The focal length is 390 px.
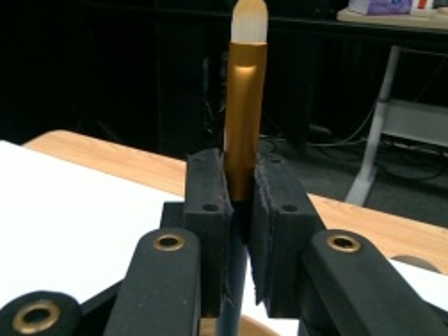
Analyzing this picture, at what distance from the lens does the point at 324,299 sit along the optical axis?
6.7 centimetres

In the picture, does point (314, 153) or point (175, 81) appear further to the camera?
point (314, 153)

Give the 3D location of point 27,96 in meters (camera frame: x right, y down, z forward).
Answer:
(-0.685, -0.248, 1.302)

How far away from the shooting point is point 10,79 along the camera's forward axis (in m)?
1.226

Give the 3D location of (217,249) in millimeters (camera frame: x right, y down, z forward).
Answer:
(-1, 17, 80)

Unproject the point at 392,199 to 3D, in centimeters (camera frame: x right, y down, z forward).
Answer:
(69.8, 13.4, 165.5)

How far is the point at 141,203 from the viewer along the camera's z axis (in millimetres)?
418

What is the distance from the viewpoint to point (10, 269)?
33.0 centimetres

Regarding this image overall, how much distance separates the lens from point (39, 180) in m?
0.456

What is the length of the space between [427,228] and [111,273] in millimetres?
324

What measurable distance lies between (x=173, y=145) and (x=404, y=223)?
4.333 ft

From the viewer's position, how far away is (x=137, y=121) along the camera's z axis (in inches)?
63.21

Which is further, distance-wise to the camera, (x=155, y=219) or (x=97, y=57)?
(x=97, y=57)

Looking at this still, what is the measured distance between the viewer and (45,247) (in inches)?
13.97

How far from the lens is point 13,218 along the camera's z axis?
392 millimetres

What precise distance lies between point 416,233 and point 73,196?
1.214 feet

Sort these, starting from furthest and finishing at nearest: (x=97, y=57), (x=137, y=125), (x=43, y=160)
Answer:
(x=137, y=125) > (x=97, y=57) > (x=43, y=160)

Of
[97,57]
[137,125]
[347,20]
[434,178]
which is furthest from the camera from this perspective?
[434,178]

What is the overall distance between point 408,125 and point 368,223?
1.271 m

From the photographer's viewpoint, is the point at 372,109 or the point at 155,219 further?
the point at 372,109

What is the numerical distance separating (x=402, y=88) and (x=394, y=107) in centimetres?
8.3

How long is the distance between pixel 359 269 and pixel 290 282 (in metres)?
0.020

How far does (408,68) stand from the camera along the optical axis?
1490 millimetres
